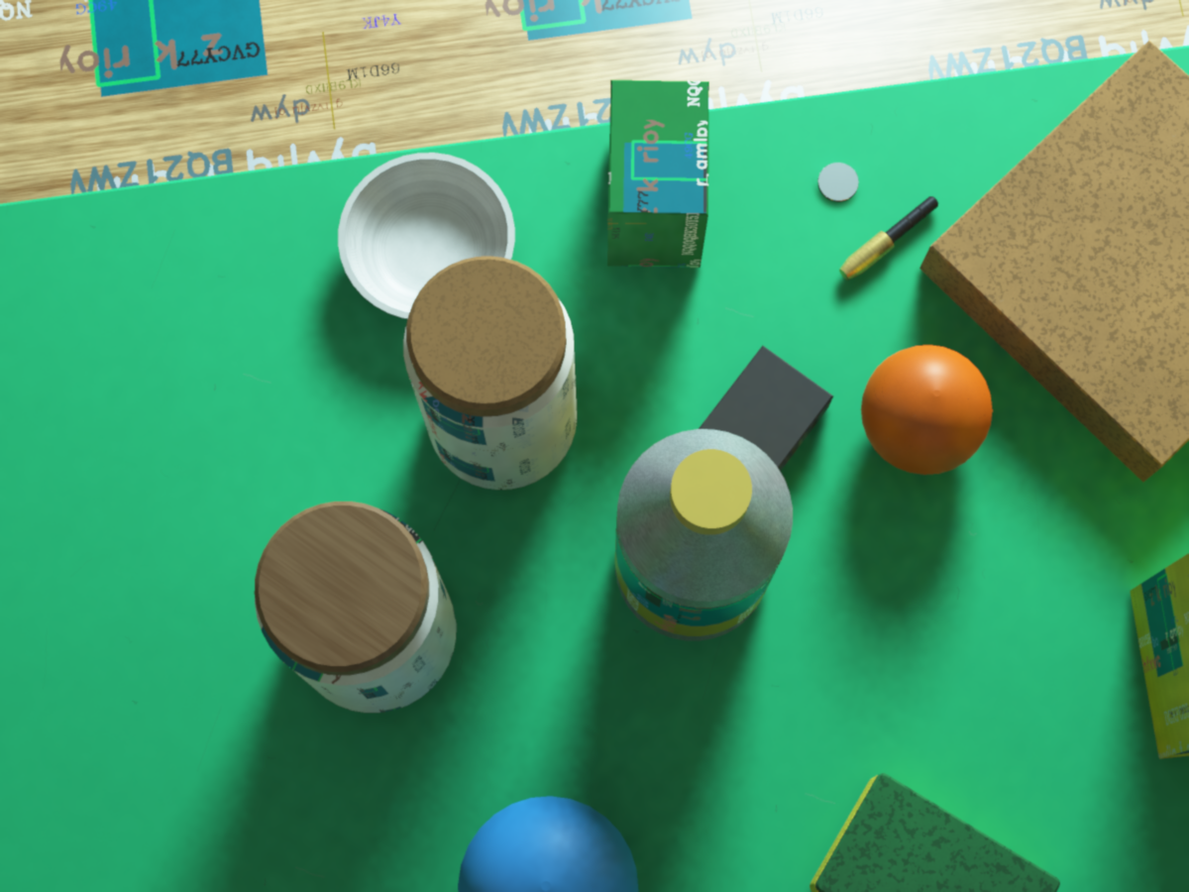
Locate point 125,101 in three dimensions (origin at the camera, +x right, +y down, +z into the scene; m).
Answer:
(-0.395, -0.290, 1.689)

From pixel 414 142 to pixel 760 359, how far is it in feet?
2.77

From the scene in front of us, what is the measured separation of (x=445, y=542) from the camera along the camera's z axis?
2.940 ft

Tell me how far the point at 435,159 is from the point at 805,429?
0.685 ft

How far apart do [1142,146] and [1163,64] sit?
4.1 centimetres

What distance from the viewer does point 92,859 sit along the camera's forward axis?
86.4 centimetres

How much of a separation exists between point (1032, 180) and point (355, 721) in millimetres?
386

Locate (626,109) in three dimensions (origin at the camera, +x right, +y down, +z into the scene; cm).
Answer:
(1.4, -14.6, 86.9)

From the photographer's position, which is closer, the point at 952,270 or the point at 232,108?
the point at 952,270

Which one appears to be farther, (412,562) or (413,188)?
(413,188)

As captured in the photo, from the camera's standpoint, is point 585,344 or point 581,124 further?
point 581,124

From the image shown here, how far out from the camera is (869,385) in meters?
0.88

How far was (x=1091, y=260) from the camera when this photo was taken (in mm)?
893

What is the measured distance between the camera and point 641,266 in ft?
3.03

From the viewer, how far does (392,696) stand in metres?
0.83

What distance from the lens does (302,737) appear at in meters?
0.88

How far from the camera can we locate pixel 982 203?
899 millimetres
